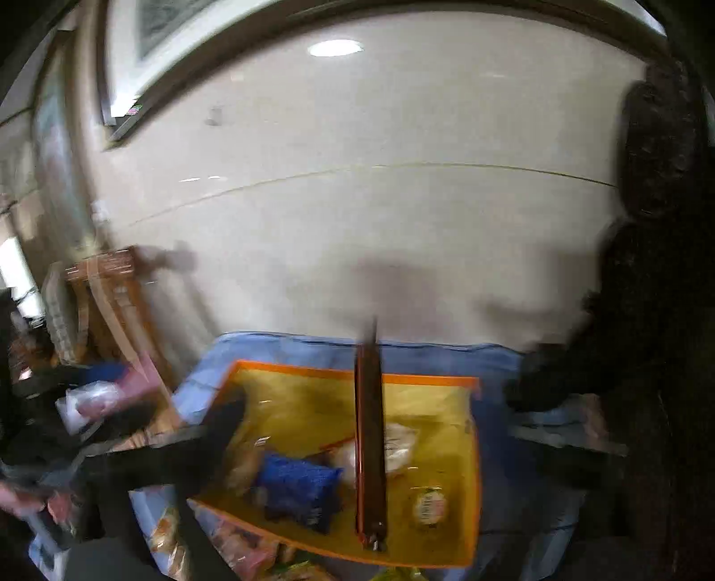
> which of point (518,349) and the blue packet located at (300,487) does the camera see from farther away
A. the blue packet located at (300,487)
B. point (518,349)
B. point (518,349)
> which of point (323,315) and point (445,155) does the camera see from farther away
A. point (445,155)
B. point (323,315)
B. point (323,315)
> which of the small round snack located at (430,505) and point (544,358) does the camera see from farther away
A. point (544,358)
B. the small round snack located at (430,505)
A. point (544,358)
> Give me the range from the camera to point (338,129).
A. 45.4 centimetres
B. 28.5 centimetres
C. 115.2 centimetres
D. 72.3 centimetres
B. 28.5 centimetres
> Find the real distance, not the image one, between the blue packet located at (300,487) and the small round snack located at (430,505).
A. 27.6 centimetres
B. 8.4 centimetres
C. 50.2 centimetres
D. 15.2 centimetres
D. 15.2 centimetres
